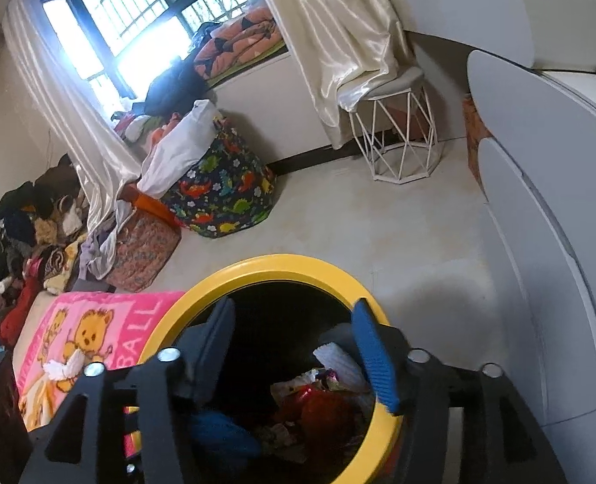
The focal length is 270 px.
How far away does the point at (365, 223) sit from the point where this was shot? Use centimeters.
100.8 cm.
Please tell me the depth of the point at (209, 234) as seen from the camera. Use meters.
It's 1.331 m away.
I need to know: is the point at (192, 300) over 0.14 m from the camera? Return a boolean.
True
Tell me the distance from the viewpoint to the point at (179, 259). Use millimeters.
Its depth is about 1420 mm.
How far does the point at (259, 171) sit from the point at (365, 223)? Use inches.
23.5 in or so.
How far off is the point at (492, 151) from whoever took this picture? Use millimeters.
Maybe 420 mm.
